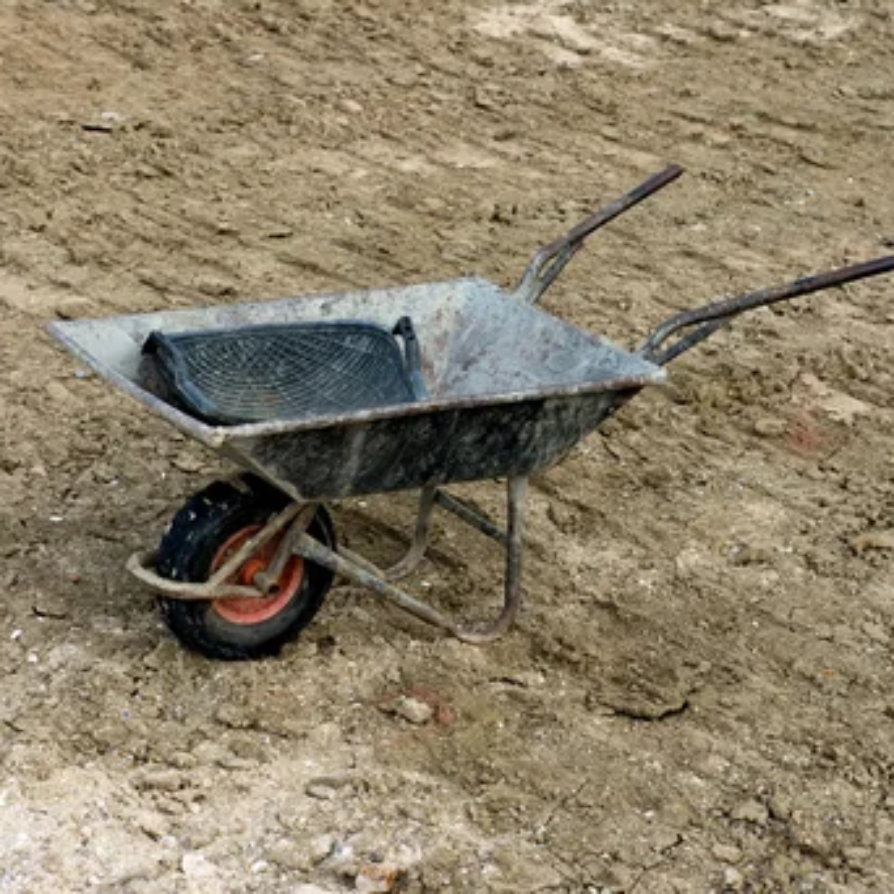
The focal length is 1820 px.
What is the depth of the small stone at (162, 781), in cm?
416.4
